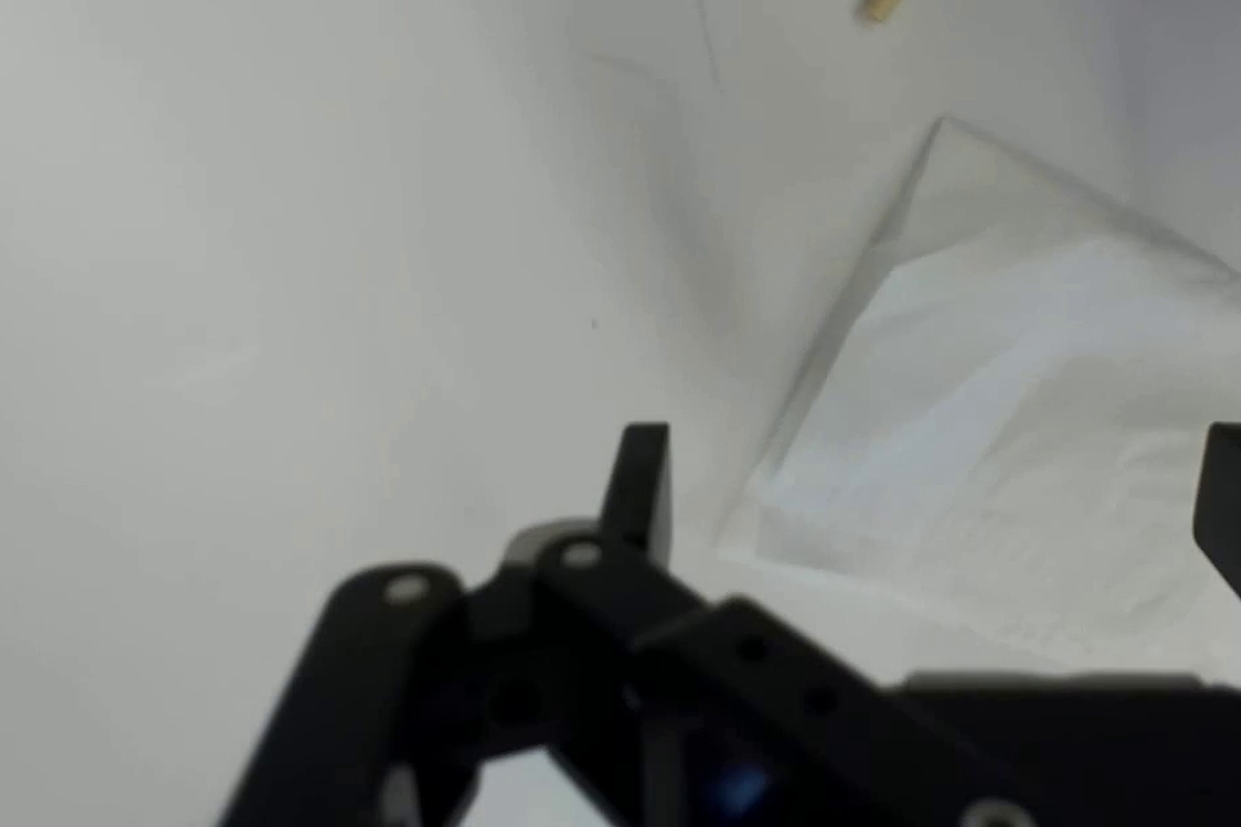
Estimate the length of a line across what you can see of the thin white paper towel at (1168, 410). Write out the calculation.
Real span ≈ 11.4 cm
Endpoints: (1046, 655), (1237, 275)
Apparent span = √((1237 - 1046)² + (655 - 275)²) = 425 px
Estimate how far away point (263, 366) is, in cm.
19.9
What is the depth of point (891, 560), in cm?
25.1
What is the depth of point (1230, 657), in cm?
29.0
